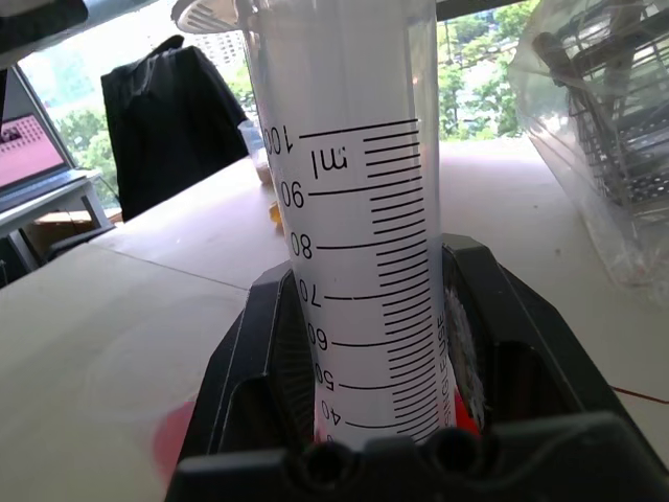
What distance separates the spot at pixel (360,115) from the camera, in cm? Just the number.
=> 7.2
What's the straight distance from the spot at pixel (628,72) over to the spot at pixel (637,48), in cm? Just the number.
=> 1.3
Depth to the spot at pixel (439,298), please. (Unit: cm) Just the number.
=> 8.9
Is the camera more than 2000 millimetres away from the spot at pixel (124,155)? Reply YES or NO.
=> NO
